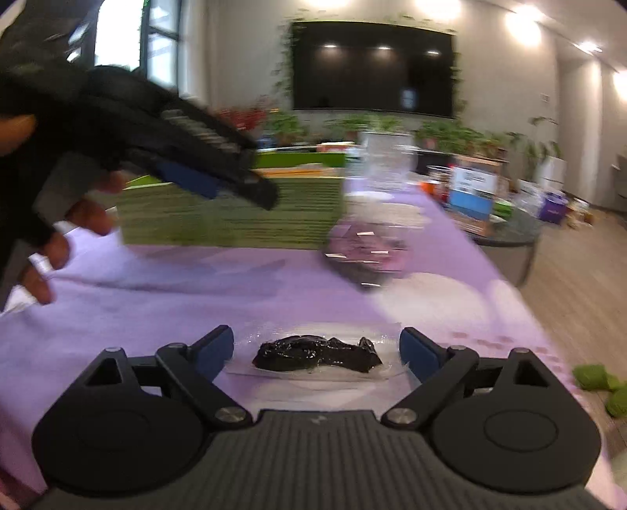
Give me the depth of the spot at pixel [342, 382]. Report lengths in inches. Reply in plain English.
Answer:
The spot at pixel [342, 382] has a depth from the camera of 5.2 in.
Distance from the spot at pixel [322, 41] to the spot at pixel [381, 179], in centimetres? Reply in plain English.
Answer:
As the crow flies, the spot at pixel [381, 179] to the spot at pixel [322, 41] is 245.2 cm.
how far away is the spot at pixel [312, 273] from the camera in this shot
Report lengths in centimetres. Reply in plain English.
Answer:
In camera coordinates, the spot at pixel [312, 273] has a depth of 23.2 cm.
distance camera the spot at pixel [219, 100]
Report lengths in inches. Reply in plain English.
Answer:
The depth of the spot at pixel [219, 100] is 93.5 in.
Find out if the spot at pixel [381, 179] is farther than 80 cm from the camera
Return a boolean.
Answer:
false
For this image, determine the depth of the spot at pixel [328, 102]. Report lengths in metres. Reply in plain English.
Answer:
The estimated depth of the spot at pixel [328, 102] from the camera is 2.374 m.
